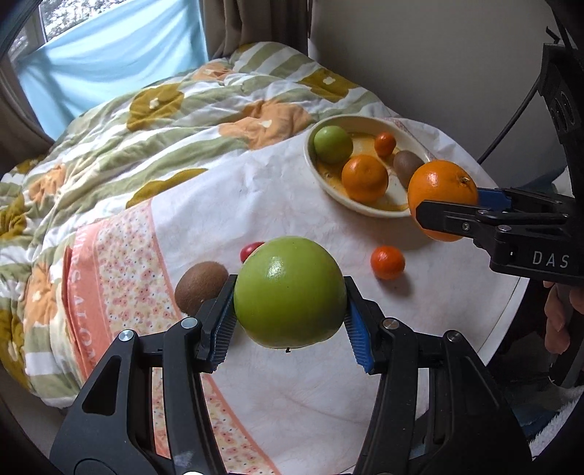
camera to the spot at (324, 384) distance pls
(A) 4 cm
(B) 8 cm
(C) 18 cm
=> C
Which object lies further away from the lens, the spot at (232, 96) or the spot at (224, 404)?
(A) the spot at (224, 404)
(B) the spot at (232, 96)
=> B
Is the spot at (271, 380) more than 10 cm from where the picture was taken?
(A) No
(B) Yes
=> B
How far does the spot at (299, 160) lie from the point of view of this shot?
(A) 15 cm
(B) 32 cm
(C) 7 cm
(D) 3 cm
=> B
